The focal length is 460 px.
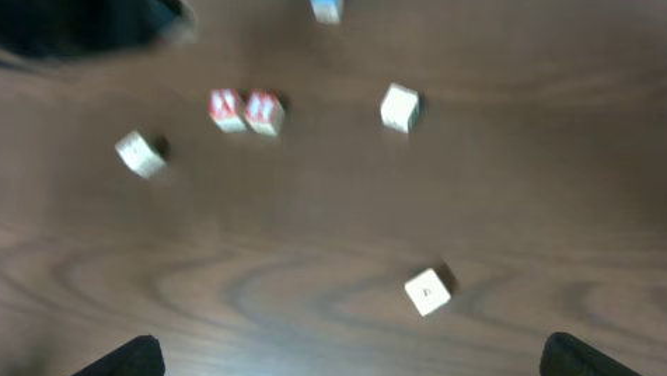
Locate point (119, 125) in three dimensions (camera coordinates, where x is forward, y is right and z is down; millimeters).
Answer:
(565, -261, -76)

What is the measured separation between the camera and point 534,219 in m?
0.43

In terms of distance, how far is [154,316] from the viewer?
1.566 ft

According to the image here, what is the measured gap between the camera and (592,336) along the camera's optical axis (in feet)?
1.28

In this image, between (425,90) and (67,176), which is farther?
(67,176)

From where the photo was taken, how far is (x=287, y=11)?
0.57 metres

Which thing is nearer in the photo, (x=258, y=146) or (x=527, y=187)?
(x=527, y=187)

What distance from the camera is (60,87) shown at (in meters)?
0.60

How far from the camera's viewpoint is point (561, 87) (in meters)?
0.47

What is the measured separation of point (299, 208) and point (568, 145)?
0.925 feet

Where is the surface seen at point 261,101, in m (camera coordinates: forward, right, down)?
(0.500, -0.078, -0.093)

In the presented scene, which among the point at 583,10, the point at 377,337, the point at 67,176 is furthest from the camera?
the point at 67,176

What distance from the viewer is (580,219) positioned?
0.42m

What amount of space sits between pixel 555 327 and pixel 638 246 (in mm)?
109

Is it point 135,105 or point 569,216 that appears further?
point 135,105

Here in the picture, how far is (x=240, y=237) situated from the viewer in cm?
48.7

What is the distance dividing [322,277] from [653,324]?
0.30 m

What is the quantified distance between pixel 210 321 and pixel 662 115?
498 mm

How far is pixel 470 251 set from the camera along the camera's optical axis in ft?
1.43

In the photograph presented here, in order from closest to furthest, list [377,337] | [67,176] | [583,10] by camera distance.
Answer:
[377,337], [583,10], [67,176]

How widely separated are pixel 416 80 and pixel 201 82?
0.26 meters

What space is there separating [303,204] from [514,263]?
220 mm

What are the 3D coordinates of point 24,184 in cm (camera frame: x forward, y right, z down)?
(56.5, -37.9, -0.4)
